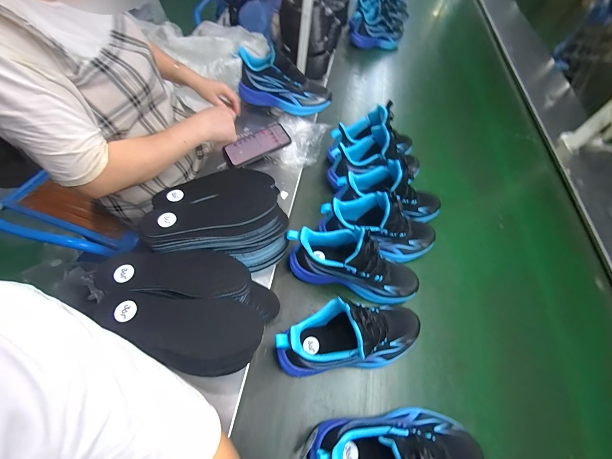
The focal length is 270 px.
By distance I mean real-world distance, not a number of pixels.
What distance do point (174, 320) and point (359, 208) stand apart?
0.402 meters

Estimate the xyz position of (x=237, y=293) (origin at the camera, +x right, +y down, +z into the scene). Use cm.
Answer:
(-10.3, 9.6, 39.9)

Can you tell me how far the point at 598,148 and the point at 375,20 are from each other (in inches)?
36.47

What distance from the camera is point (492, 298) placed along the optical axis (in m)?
0.611

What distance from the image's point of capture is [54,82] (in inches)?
14.10

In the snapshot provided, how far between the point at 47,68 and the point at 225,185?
0.895 ft

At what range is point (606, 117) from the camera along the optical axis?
0.800m

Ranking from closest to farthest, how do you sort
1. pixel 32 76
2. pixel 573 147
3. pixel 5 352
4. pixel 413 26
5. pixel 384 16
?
1. pixel 5 352
2. pixel 32 76
3. pixel 573 147
4. pixel 384 16
5. pixel 413 26

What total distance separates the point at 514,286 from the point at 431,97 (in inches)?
29.16

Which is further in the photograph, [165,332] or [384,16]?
[384,16]

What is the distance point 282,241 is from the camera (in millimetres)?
512

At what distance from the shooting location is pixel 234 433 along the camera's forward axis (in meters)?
0.401

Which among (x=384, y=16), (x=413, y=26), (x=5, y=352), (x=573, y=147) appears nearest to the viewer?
(x=5, y=352)

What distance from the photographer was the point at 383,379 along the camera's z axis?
18.61 inches

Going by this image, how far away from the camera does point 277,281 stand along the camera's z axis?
21.22 inches

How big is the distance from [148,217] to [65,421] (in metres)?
0.341

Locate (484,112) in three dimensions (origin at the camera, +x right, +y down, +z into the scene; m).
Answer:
(0.673, -0.440, 1.004)

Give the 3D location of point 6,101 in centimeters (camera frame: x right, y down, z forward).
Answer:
(-36.4, -15.6, 32.3)

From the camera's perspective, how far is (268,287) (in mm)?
519

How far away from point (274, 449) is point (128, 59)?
677mm

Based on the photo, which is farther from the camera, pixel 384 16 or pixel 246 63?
pixel 384 16

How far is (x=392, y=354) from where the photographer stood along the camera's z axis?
0.461m

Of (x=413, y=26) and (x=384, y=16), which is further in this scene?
(x=413, y=26)
